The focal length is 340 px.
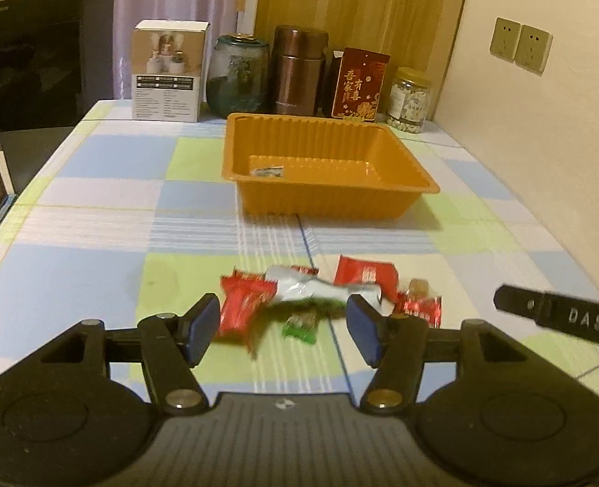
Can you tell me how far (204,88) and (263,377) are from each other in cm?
56.9

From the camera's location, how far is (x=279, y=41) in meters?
0.585

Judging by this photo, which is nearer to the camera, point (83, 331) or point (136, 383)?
point (83, 331)

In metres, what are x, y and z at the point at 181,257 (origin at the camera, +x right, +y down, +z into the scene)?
(-0.122, 0.015, 0.343)

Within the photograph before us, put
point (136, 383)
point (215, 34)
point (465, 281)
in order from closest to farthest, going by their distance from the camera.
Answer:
point (136, 383), point (465, 281), point (215, 34)

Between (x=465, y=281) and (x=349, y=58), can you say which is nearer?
(x=465, y=281)

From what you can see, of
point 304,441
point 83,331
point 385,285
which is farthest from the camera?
point 385,285

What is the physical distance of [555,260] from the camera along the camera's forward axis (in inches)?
17.63

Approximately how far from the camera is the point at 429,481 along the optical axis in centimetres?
4.1

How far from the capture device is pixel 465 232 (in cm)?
46.5

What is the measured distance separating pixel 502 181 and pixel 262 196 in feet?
1.767

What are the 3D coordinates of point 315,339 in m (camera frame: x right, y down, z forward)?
(0.014, 0.084, 0.294)

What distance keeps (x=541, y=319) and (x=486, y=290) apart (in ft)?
0.783

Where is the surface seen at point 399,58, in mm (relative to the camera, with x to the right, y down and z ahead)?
(249, -442, 718)

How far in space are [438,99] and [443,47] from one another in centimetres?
14.9

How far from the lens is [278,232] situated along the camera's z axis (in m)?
0.404

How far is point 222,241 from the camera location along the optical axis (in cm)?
37.4

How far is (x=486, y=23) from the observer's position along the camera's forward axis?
1.915 ft

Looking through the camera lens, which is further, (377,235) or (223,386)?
(377,235)

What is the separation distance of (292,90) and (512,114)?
466 millimetres

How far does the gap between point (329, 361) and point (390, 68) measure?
71.6 centimetres

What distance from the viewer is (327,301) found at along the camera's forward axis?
11.98 inches

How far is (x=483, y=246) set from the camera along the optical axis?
446 millimetres
